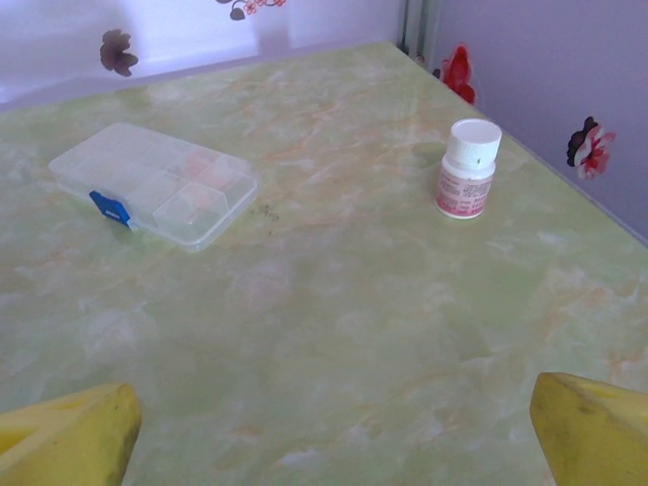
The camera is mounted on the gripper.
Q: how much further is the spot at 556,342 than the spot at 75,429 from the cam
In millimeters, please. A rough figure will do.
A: approx. 104 mm
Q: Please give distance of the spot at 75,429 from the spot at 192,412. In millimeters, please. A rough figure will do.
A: approx. 96 mm
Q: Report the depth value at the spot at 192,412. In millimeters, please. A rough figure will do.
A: approx. 162 mm
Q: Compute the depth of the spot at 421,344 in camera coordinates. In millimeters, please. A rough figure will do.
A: approx. 179 mm
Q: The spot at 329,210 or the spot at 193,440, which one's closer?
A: the spot at 193,440
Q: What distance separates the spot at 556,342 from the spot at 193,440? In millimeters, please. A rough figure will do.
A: approx. 161 mm
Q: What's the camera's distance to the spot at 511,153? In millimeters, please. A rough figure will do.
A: approx. 276 mm
